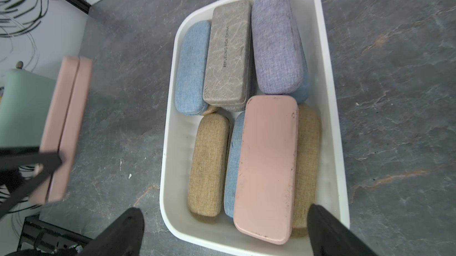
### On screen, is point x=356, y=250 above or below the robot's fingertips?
below

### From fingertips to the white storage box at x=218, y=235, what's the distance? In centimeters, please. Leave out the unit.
19.2

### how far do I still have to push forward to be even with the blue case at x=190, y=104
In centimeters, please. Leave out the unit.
20.8

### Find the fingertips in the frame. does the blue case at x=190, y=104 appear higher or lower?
higher

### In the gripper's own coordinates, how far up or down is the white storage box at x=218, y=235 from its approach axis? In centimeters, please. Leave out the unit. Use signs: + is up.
-16.8

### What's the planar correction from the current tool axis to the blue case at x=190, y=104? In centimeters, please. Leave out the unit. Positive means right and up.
[-5.7, -3.8]

